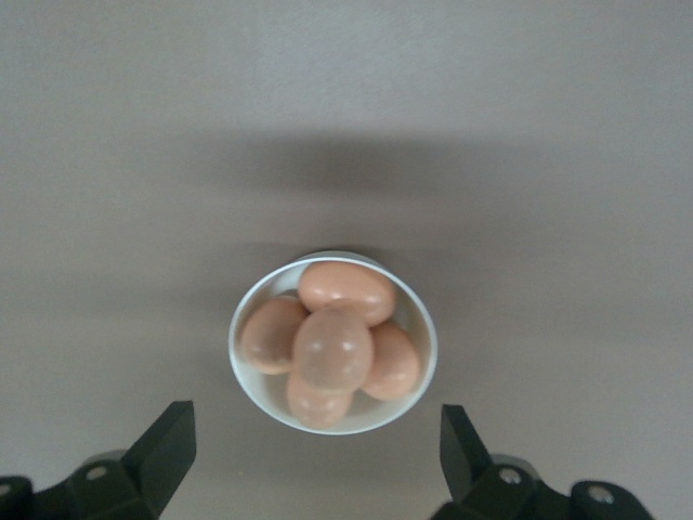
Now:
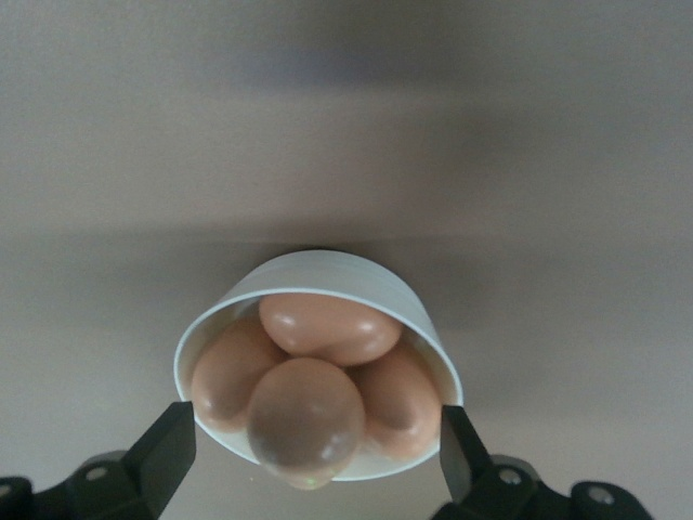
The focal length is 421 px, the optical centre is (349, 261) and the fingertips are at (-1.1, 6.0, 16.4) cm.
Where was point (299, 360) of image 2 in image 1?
[329, 310]
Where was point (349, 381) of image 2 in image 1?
[363, 328]
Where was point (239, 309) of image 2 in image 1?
[276, 291]
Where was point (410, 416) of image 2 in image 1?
[400, 366]
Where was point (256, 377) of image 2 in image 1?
[294, 326]
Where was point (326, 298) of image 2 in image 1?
[351, 266]
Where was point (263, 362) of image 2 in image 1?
[297, 318]
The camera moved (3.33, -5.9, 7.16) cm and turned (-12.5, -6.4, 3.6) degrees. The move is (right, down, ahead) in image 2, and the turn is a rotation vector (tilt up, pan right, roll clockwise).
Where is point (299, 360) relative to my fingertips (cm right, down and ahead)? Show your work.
Match in image 1: (329, 310)
Lens distortion: small
Without the rotation = (329, 310) rotated by (12.5, 6.4, -3.6) degrees = (376, 217)
Parallax in y = 217 - 360 = -143 px
Pixels from centre = 217 - 261 = -44 px
Depth = (focal length · move down - pixels from centre · move ahead) / parallax = (421 · (-5.9) - (-44) · 7.16) / (-143) = (-2483.9 - (-315.04)) / (-143) = -2168.86 / (-143) = 15.2 cm
Right of the camera = (x - centre x) · depth / focal length = (299 - 349) · 15.2 / 421 = -1.8 cm
Down from the camera = (y - centre y) · depth / focal length = (360 - 261) · 15.2 / 421 = 3.6 cm
From the fingertips = (right, down, depth) - fingertips = (-1.8, 3.6, 15.2) - (-1.1, 6.0, 16.4) = (-0.7, -2.4, -1.2) cm
Would the fingertips close on that exact spot? no
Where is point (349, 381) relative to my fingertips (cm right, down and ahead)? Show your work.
Match in image 1: (363, 328)
Lens distortion: small
Without the rotation = (363, 328) rotated by (12.5, 6.4, -3.6) degrees = (412, 233)
Parallax in y = 233 - 381 = -148 px
Pixels from centre = 233 - 261 = -28 px
Depth = (focal length · move down - pixels from centre · move ahead) / parallax = (421 · (-5.9) - (-28) · 7.16) / (-148) = (-2483.9 - (-200.48)) / (-148) = -2283.42 / (-148) = 15.4 cm
Right of the camera = (x - centre x) · depth / focal length = (349 - 349) · 15.4 / 421 = 0.0 cm
Down from the camera = (y - centre y) · depth / focal length = (381 - 261) · 15.4 / 421 = 4.4 cm
From the fingertips = (right, down, depth) - fingertips = (0.0, 4.4, 15.4) - (-1.1, 6.0, 16.4) = (1.1, -1.6, -1.0) cm
Would the fingertips close on that exact spot? maybe
